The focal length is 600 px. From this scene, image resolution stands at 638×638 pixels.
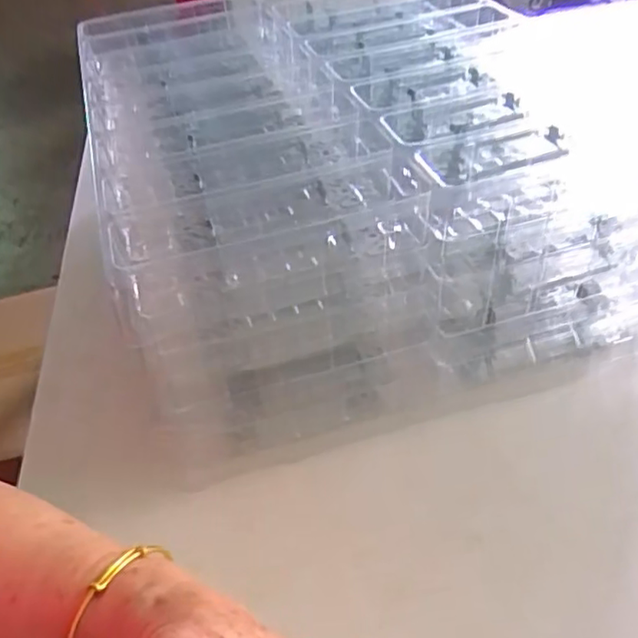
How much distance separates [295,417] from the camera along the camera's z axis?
0.370 metres

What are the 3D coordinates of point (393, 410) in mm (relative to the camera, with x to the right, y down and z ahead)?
(49, 60, 390)

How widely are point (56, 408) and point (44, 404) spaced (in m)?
0.014

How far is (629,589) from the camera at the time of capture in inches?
11.77

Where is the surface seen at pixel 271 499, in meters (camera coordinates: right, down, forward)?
(-0.029, 0.111, 0.362)

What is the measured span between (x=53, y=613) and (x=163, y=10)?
0.522 meters

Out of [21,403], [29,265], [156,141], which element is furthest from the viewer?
[29,265]

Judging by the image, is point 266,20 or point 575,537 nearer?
point 575,537

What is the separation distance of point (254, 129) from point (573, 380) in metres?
0.283

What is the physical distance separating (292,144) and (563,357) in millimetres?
235

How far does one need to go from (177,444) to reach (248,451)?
0.045m

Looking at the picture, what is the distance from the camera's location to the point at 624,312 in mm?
402

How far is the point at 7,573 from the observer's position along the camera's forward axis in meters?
0.271

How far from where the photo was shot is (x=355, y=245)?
332 millimetres

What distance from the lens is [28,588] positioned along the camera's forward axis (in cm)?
26.6

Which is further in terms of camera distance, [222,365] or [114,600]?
[222,365]

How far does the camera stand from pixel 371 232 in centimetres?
33.8

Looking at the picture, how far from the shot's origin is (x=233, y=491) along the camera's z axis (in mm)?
369

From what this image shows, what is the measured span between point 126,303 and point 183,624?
16.8 centimetres

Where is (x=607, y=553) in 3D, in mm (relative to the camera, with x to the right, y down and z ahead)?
(156, 127, 315)

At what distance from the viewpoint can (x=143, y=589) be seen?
0.823ft

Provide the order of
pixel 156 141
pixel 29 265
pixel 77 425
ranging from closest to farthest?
pixel 77 425 < pixel 156 141 < pixel 29 265

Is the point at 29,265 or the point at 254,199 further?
the point at 29,265
